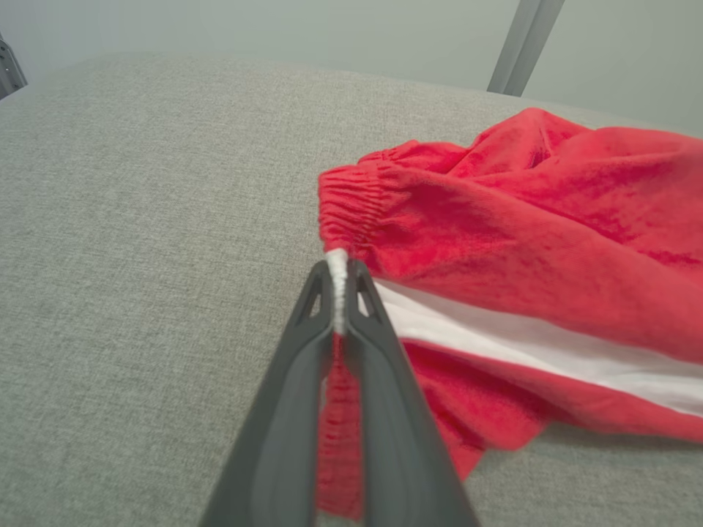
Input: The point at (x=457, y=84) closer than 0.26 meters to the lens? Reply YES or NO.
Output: NO
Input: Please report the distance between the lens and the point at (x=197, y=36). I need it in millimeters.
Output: Seen from the camera, the point at (x=197, y=36) lies at a depth of 582 millimeters.
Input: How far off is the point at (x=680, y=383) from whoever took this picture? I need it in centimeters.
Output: The point at (x=680, y=383) lies at roughly 13.0 centimeters from the camera.
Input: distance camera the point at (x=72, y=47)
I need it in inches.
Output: The range from the camera to the point at (x=72, y=47) is 23.6 inches.
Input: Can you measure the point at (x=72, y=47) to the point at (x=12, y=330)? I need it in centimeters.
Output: The direct distance between the point at (x=72, y=47) and the point at (x=12, y=330) works out to 74.0 centimeters.
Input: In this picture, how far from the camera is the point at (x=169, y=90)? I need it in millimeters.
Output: In this image, the depth of the point at (x=169, y=90) is roughly 265 millimeters.
